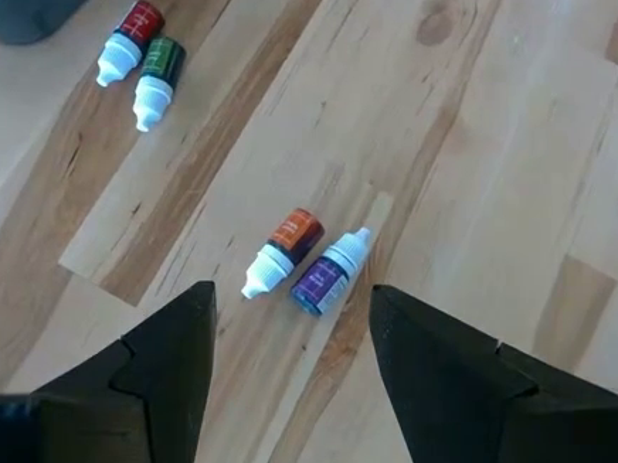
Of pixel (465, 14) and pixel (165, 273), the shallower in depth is pixel (165, 273).
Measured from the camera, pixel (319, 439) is 21.3 centimeters away.
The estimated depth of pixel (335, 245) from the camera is 22.1 centimeters.
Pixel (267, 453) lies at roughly 20.7 centimeters from the camera.
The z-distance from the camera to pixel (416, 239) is 24.4 centimeters.
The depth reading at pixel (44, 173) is 21.4 centimeters.
